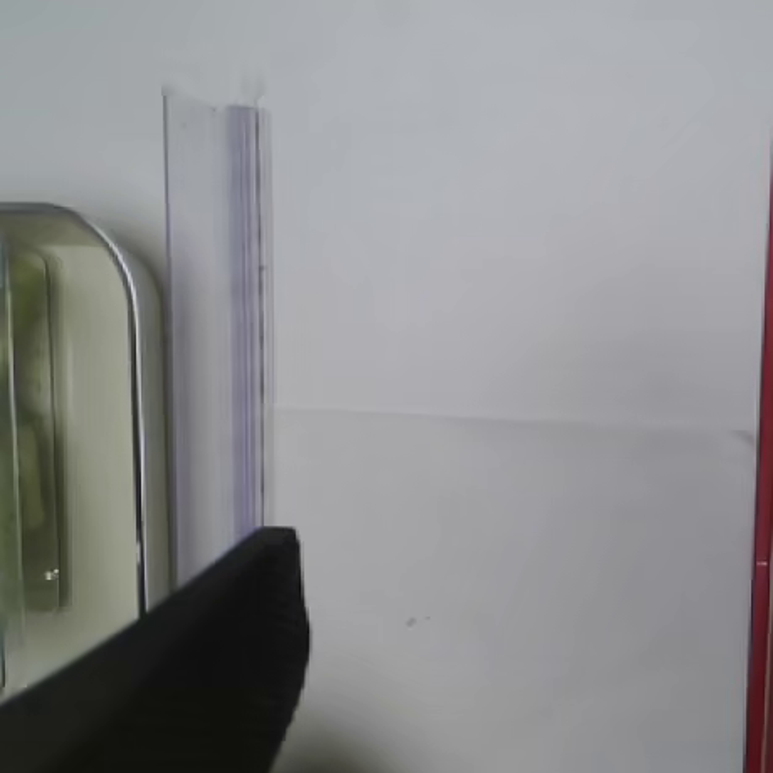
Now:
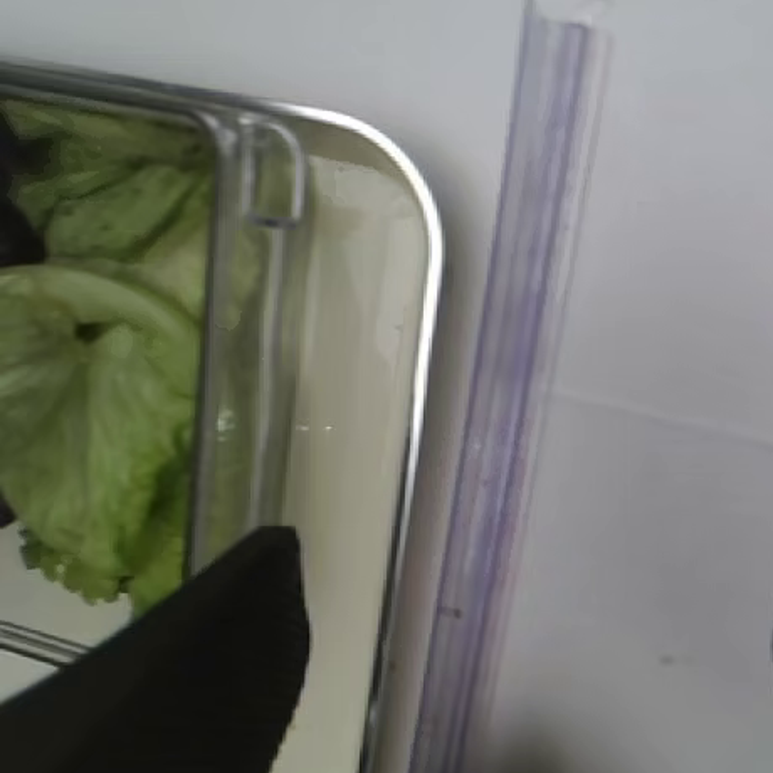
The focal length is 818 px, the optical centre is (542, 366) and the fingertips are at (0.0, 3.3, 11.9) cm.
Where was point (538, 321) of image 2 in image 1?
[251, 348]
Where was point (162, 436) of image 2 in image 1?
out of view
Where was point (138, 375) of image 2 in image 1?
out of view
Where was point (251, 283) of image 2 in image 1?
out of view
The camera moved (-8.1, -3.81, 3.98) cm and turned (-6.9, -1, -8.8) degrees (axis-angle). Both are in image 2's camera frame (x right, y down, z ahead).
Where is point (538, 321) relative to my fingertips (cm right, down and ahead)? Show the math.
In image 1: (251, 348)
Lens distortion: small
Without the rotation = (251, 348) rotated by (6.9, 1, 8.8) degrees = (277, 206)
Disparity in x = 277 - 538 = -261 px
Pixels from centre = 277 - 542 = -265 px
Depth = (focal length × move right - pixels from centre × move ahead) / disparity = (818 × (-8.1) - (-265) × 3.98) / (-261) = (-6625.8 - (-1054.7)) / (-261) = -5571.1 / (-261) = 21.3 cm
Right of the camera = (x - centre x) × depth / focal length = (538 - 542) × 21.3 / 818 = -0.1 cm
Down from the camera = (y - centre y) × depth / focal length = (321 - 366) × 21.3 / 818 = -1.2 cm
From the fingertips = (right, down, depth) - fingertips = (-0.1, -1.2, 21.3) - (0.0, 3.3, 11.9) = (-0.1, -4.5, 9.4) cm
Would closing now pinch that exact spot? no
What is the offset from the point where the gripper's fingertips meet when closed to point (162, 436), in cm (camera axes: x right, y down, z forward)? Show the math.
In image 1: out of view, so can't triangulate
Depth ≈ 20.5 cm
Right of the camera = (x - centre x) × depth / focal length = (162 - 542) × 20.5 / 818 = -9.5 cm
Down from the camera = (y - centre y) × depth / focal length = (436 - 366) × 20.5 / 818 = 1.8 cm
From the fingertips = (right, down, depth) - fingertips = (-9.5, 1.8, 20.5) - (0.0, 3.3, 11.9) = (-9.5, -1.5, 8.6) cm
Would closing now pinch that exact spot? no
